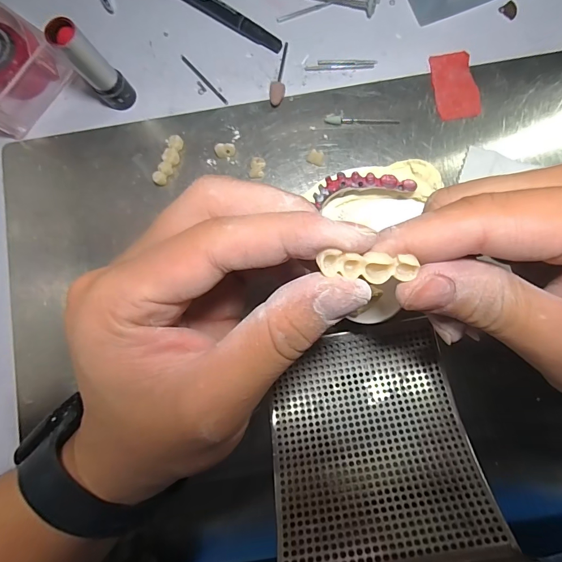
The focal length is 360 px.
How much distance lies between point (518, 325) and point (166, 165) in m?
0.204

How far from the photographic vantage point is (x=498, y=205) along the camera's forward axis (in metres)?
0.101

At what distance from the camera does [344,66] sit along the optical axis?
0.225 meters

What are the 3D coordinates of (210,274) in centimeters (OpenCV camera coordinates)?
(-2.1, -0.2, 11.2)

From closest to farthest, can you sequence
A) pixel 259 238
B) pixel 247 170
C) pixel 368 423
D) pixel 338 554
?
pixel 259 238
pixel 338 554
pixel 368 423
pixel 247 170

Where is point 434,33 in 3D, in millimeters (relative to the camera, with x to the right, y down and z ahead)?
(100, -161, 220)

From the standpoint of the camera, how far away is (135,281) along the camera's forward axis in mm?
112

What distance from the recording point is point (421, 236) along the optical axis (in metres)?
0.107

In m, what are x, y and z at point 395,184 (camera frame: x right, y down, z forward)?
(0.054, -0.046, 0.165)

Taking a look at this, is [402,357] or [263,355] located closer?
[263,355]

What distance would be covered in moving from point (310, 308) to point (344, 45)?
0.660 ft

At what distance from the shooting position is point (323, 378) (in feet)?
0.676

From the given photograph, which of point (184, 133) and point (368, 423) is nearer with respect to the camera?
point (368, 423)

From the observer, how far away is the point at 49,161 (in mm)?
240

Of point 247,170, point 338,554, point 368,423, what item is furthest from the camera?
point 247,170

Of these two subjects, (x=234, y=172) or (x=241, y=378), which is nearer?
(x=241, y=378)

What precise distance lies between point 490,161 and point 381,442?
174 mm

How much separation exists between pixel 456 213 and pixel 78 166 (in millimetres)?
232

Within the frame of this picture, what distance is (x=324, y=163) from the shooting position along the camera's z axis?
0.720ft

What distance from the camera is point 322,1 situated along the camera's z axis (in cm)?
22.7

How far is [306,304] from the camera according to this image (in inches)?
4.38

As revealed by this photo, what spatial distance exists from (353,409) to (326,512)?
0.048 m

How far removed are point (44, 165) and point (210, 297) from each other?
16.7cm
